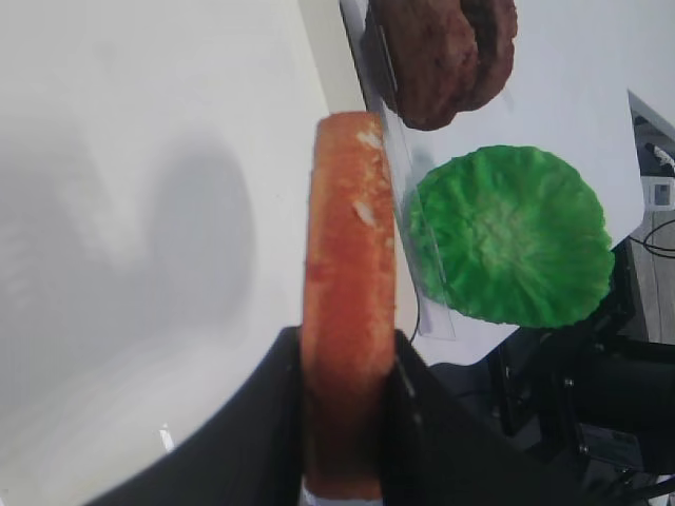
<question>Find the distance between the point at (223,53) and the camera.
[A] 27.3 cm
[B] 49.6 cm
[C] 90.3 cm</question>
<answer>A</answer>
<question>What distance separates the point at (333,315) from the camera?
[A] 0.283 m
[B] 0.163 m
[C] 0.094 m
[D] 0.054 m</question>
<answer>C</answer>
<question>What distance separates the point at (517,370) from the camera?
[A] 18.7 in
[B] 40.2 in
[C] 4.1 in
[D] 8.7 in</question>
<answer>A</answer>
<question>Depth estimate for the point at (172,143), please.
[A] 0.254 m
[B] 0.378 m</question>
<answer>A</answer>
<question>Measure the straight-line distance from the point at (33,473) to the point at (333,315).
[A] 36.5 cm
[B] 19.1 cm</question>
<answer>B</answer>
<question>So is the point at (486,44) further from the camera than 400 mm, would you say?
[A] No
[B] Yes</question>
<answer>A</answer>
